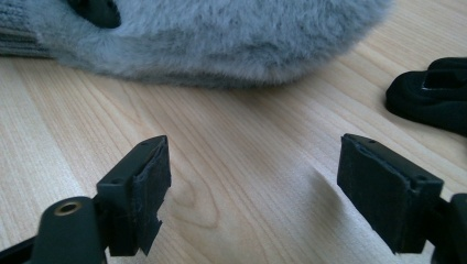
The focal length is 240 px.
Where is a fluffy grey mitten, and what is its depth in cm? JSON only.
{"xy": [212, 43], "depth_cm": 11.0}
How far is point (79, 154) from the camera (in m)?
0.117
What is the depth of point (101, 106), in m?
0.131
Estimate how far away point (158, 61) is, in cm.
12.2
